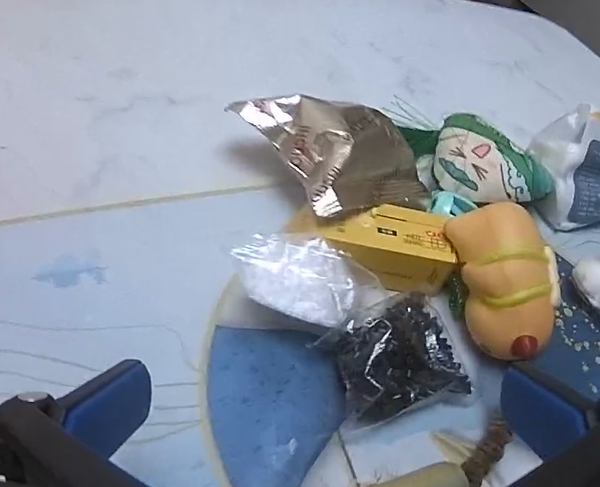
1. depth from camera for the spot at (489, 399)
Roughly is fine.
0.24 m
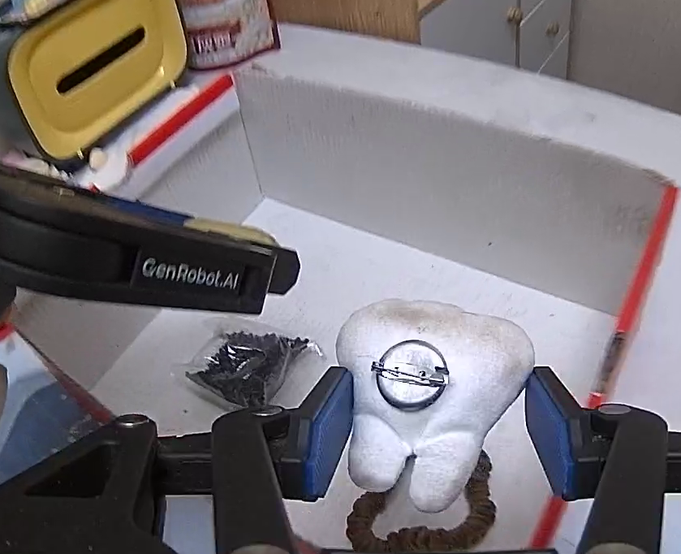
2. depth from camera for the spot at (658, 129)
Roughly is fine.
0.43 m
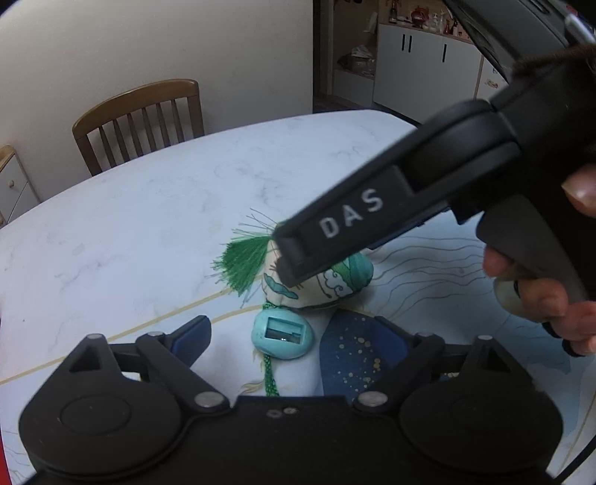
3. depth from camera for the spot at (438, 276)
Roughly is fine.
0.22 m
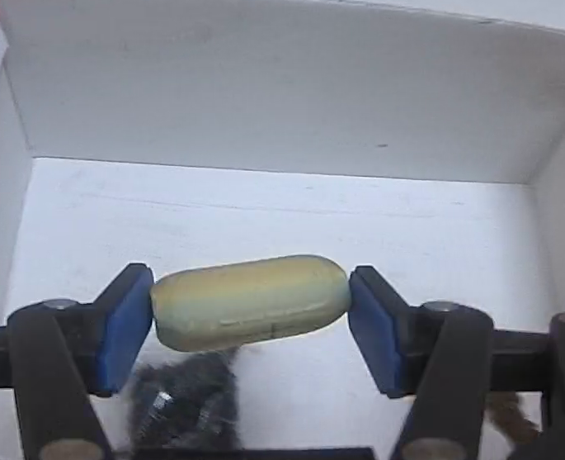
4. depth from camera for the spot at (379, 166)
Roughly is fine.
0.31 m
